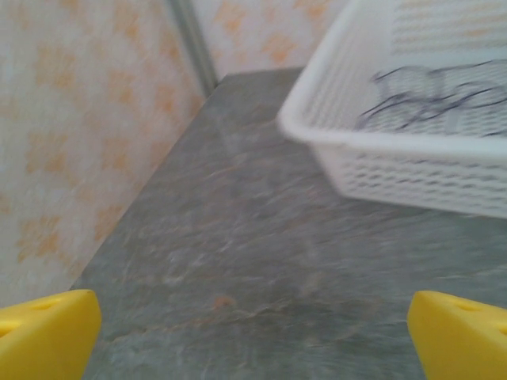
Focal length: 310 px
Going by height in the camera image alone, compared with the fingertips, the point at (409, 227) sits higher.
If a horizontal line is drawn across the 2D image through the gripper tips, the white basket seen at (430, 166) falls above it.
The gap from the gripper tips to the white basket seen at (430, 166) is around 179mm.
